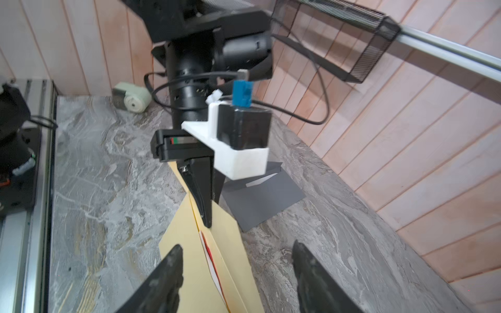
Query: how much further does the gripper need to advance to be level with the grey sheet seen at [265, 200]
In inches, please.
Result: 11.1
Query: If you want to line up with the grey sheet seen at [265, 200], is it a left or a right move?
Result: right
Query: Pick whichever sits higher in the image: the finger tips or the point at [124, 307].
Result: the finger tips
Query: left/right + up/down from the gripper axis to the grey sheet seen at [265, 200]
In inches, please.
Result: right 2.3 / down 8.1
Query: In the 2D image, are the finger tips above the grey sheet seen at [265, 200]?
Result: no
